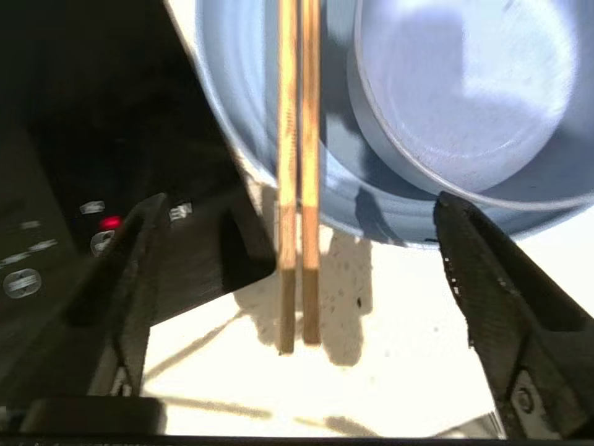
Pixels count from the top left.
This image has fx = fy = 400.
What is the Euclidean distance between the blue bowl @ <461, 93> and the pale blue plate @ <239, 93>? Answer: ~9.3 cm
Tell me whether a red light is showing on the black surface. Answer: Yes, it is.
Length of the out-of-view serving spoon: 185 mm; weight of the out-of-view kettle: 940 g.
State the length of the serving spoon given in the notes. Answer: The serving spoon is 185 mm long.
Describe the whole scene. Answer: A pair of wooden chopsticks lies across the rim of a pale blue plate, with a blue bowl sitting on the plate. A glossy black panel with a red light and white markings is on the left, and the pale counter is brightly lit with strong shadows. Dark gripper fingers come in from the left and right edges.
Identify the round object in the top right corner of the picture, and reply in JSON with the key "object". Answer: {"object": "blue bowl"}
